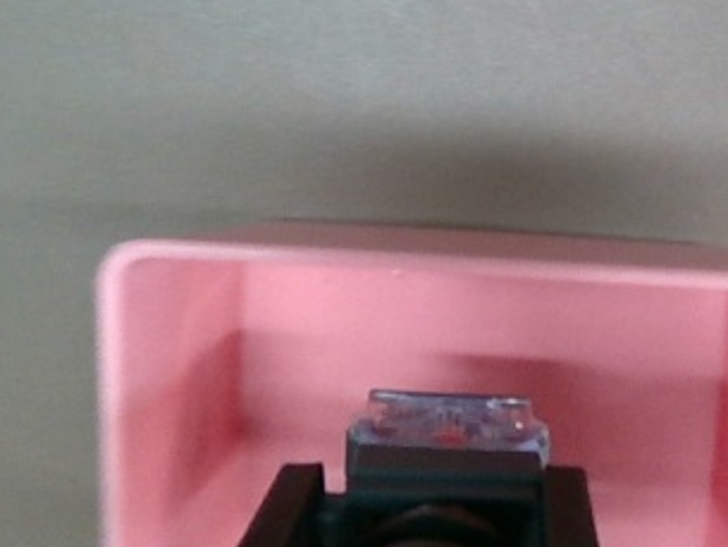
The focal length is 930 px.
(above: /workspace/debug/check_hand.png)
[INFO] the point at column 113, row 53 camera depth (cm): 23.8
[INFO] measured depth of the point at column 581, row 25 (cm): 22.2
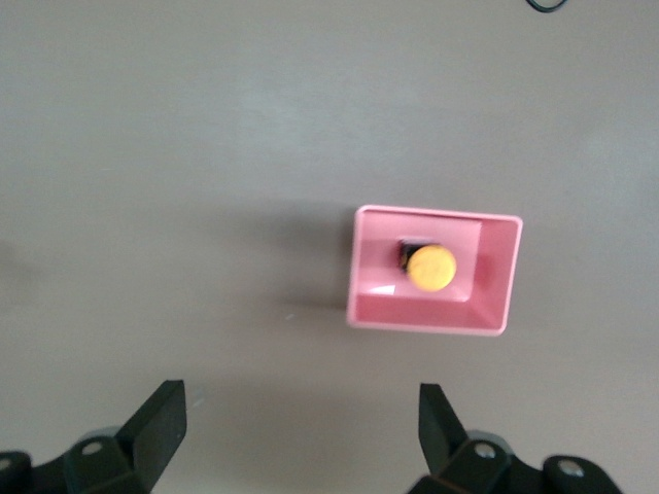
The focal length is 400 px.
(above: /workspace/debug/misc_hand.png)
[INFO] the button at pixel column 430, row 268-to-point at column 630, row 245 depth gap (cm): 8.1
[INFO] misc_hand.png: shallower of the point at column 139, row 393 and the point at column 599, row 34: point at column 599, row 34
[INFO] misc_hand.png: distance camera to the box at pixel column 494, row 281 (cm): 38.4
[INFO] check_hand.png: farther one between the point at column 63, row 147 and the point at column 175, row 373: point at column 63, row 147
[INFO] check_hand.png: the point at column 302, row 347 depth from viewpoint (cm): 24.7
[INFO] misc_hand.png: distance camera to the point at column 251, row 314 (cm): 42.8
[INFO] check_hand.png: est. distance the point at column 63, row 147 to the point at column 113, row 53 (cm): 2.7
